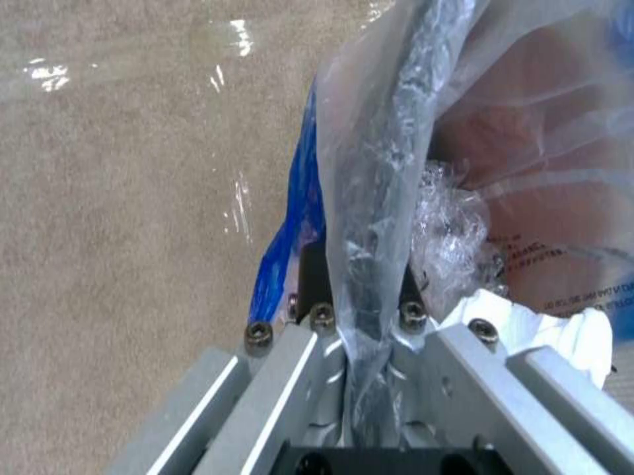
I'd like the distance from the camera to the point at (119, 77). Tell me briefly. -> The point at (119, 77) is at a depth of 39.8 cm.
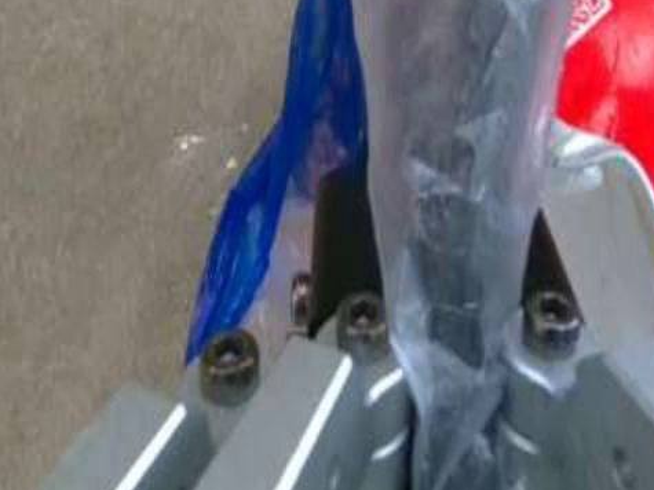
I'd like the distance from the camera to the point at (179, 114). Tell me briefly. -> The point at (179, 114) is at a depth of 43.4 cm.
